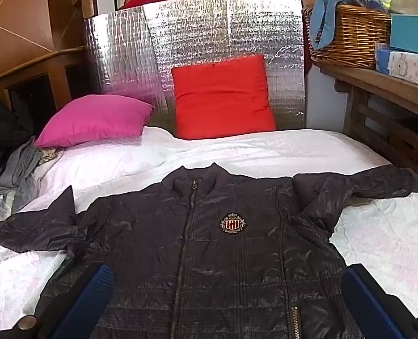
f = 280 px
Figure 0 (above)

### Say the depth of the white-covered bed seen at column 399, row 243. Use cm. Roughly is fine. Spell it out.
forty-one centimetres

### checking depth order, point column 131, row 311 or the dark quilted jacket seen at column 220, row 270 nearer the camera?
point column 131, row 311

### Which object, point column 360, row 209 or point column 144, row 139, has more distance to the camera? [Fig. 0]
point column 144, row 139

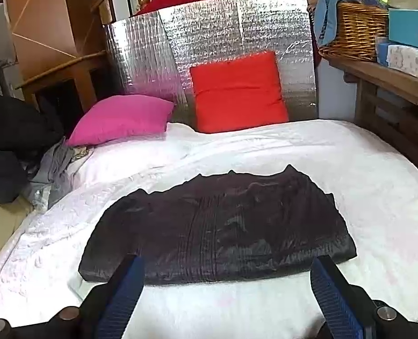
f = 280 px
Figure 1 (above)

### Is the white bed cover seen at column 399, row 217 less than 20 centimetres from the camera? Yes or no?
no

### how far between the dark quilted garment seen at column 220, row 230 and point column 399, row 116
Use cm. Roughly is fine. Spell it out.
ninety-seven centimetres

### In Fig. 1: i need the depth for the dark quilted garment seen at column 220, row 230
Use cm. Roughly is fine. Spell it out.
forty-seven centimetres

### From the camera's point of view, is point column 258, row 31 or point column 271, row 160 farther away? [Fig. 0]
point column 258, row 31

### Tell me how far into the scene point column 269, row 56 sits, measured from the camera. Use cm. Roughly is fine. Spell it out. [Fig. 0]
one hundred twelve centimetres

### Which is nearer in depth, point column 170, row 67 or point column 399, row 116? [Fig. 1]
point column 399, row 116

